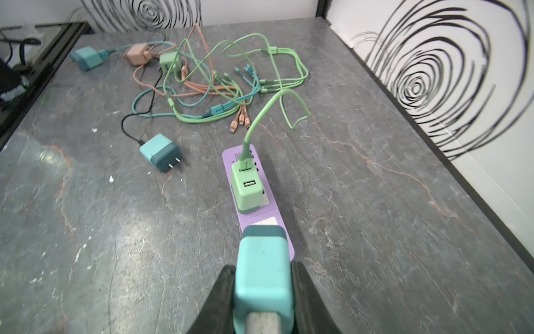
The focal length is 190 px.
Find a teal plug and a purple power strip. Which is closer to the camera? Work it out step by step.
Teal plug: pixel (88, 58), depth ≈ 41.4 cm
Purple power strip: pixel (262, 216), depth ≈ 22.1 cm
Comparison: 22.1 < 41.4
Closer: purple power strip
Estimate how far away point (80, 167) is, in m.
0.290
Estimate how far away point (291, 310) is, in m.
0.075
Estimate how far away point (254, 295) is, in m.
0.075
